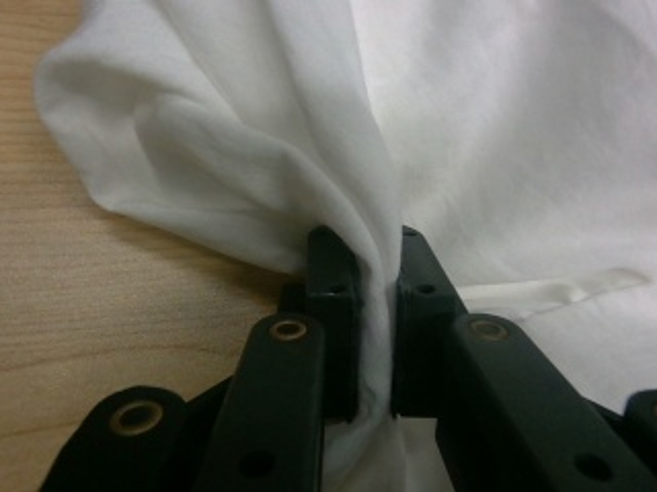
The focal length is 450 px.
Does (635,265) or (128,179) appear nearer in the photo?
(128,179)

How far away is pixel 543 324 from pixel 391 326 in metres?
0.052

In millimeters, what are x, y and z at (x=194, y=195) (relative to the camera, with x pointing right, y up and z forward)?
(-29, 11, 96)

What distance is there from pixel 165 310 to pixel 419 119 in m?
0.088

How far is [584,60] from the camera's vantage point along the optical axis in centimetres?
17.0

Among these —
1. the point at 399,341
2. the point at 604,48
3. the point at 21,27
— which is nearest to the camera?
the point at 399,341

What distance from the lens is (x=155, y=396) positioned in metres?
0.061

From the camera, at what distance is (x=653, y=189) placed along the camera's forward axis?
0.508 ft

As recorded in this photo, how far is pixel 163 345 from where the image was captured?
0.101m

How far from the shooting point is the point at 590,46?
0.174 meters

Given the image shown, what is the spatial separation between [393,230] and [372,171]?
0.045 feet

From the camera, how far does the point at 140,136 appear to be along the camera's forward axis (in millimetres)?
93

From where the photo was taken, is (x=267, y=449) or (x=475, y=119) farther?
(x=475, y=119)

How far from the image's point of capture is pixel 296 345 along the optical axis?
2.73 inches

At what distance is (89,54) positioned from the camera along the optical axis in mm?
90

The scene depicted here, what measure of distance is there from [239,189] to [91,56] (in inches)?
1.60

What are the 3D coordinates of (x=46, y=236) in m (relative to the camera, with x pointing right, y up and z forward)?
(-0.066, 0.002, 0.103)

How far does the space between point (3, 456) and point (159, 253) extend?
0.161ft

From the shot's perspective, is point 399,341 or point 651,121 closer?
point 399,341

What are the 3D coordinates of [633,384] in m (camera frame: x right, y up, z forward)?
(0.078, -0.036, 0.115)

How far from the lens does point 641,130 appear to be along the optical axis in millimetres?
165

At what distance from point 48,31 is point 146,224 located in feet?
0.249

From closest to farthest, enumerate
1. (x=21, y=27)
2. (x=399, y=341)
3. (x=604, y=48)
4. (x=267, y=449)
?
1. (x=267, y=449)
2. (x=399, y=341)
3. (x=21, y=27)
4. (x=604, y=48)
